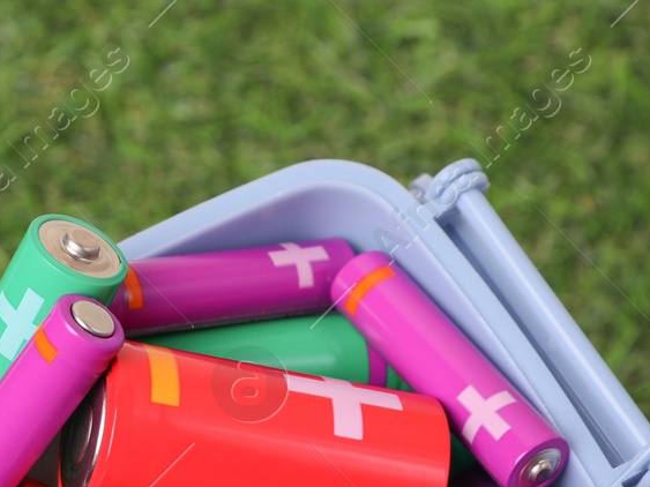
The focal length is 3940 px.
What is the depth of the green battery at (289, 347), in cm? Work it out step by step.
Opposite edges: (142, 338), (406, 385)
Physical span ≈ 3.7 cm
Span in pixels = √((406 − 142)² + (385 − 338)²) = 268 px
Depth = focal length × physical span ÷ span in pixels = 3940 × 3.7 ÷ 268 = 54.4 cm
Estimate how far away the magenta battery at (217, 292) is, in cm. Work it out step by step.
Opposite edges: (112, 301), (338, 272)
Physical span ≈ 3.1 cm
Span in pixels = √((338 − 112)² + (301 − 272)²) = 228 px
Depth = focal length × physical span ÷ span in pixels = 3940 × 3.1 ÷ 228 = 53.6 cm
